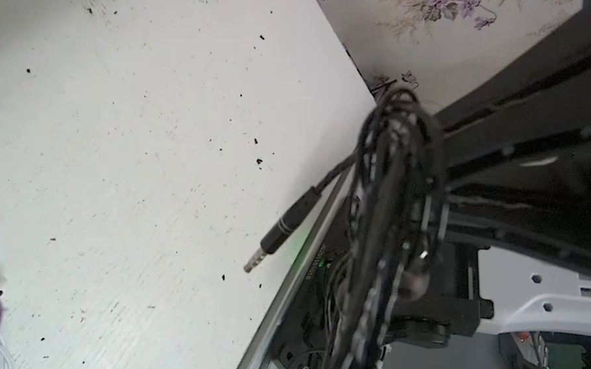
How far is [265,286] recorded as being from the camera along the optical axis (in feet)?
1.33

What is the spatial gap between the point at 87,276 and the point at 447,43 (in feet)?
1.70

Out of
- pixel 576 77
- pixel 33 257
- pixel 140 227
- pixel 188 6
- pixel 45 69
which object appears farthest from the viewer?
pixel 188 6

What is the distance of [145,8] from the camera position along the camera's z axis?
0.35m

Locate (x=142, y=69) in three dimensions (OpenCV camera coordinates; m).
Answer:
(-0.125, -0.088, 0.340)

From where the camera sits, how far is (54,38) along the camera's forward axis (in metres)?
0.29

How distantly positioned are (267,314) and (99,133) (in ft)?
0.69

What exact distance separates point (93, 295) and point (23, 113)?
12.2 cm

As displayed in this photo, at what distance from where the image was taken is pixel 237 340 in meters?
0.37

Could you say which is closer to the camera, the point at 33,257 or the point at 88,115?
the point at 33,257

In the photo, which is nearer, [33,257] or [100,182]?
[33,257]

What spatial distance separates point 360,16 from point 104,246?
471mm

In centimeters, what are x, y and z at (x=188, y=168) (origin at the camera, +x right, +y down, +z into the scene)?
(-9.1, -1.4, 36.0)

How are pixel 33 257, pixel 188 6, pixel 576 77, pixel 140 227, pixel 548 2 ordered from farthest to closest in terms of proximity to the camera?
pixel 548 2, pixel 188 6, pixel 140 227, pixel 33 257, pixel 576 77

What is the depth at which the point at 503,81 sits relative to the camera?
4.53 inches

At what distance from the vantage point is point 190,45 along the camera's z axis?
0.38 m

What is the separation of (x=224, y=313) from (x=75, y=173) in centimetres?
15.9

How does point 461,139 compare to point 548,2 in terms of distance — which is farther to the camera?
point 548,2

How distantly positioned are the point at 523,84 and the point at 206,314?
298 millimetres

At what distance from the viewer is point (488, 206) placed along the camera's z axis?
12.4 cm

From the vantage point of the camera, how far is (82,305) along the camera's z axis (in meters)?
0.28

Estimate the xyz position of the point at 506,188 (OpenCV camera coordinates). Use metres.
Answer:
(0.055, 0.000, 0.126)

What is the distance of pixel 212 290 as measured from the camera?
0.36 metres
